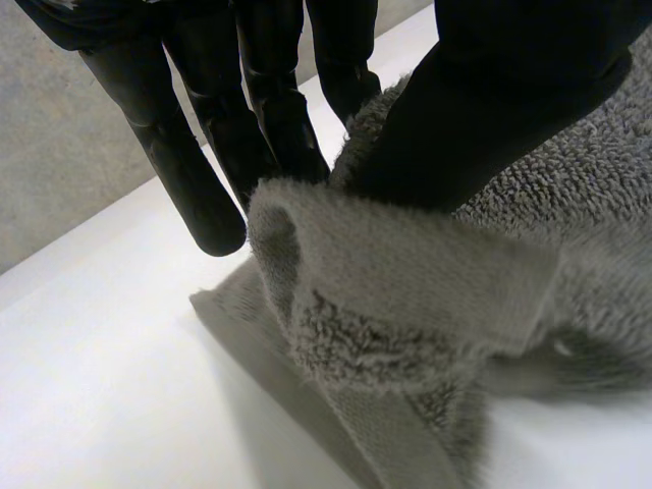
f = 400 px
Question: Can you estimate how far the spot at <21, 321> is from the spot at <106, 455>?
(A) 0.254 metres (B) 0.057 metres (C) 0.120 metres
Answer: A

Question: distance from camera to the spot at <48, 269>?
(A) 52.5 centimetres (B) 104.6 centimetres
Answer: A

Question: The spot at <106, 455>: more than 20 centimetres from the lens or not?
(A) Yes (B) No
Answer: A

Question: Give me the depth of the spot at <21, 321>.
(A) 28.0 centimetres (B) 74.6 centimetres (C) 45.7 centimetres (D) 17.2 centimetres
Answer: C

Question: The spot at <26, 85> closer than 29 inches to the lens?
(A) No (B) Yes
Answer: B

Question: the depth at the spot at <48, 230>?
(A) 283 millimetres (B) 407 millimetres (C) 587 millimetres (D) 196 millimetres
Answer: C

